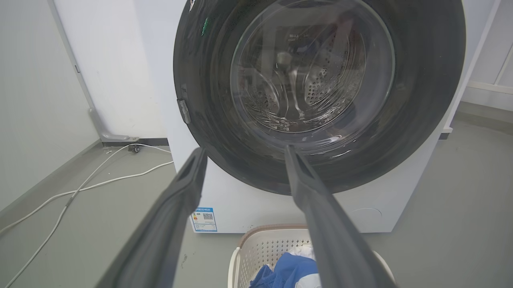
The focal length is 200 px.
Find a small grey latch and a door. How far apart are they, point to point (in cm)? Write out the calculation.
Small grey latch: at (184, 111), depth ≈ 36.3 cm
Door: at (421, 100), depth ≈ 33.9 cm
Gap across the image ≈ 42.7 cm
Depth gap = 36.3 - 33.9 = 2.4 cm
Distance = √(gap across the image² + depth gap²) = √(42.7² + 2.4²) = 42.8 cm
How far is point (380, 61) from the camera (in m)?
0.353
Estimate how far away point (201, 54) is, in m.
0.326
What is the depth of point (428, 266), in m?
0.509
